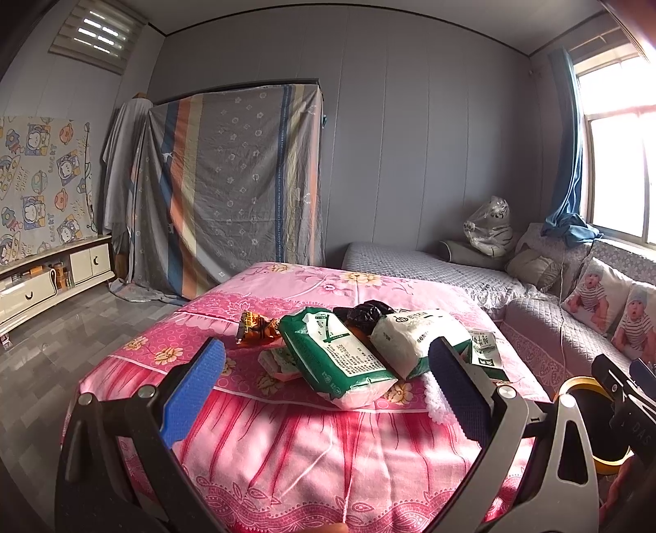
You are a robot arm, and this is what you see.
> What's farther from the viewpoint: pixel [369, 337] or pixel [392, 174]? Format: JSON
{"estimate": "pixel [392, 174]"}
> What's farther from the viewpoint: pixel [222, 468] or pixel [288, 140]? Format: JSON
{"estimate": "pixel [288, 140]"}
> Can you tell how far pixel [382, 195] is from the camera in feet? Format: JSON
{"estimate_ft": 6.6}
> Measure pixel [392, 174] to pixel [369, 337], straight line. Answer in feet. Format: JSON
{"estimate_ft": 6.1}
> For this image, determine the depth of pixel [433, 83]. Answer in feet. Format: JSON
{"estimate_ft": 5.6}
> Not the pixel distance, the real one: how far is pixel [433, 83] from pixel [288, 140] in feet? Format: JSON
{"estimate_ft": 4.9}
